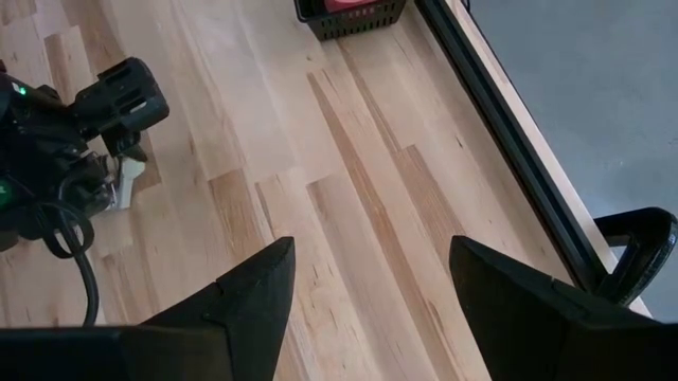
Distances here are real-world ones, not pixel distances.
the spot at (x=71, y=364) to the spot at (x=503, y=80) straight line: 37.7 cm
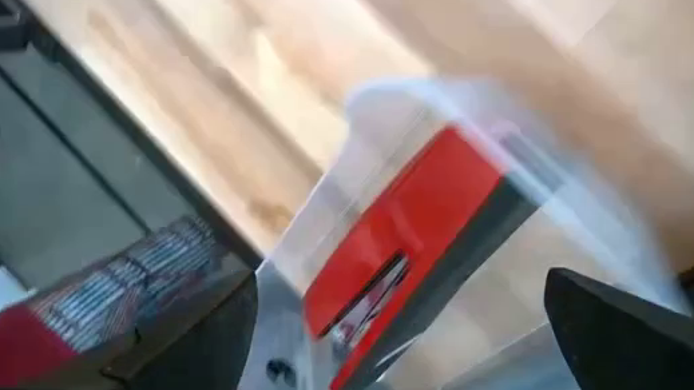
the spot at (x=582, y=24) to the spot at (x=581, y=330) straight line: 13.9 cm
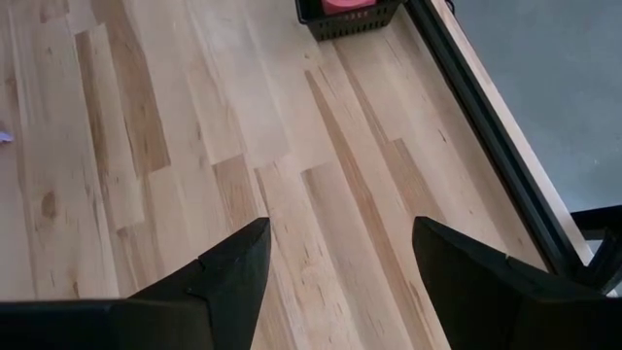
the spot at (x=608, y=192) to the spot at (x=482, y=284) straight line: 138.4 cm
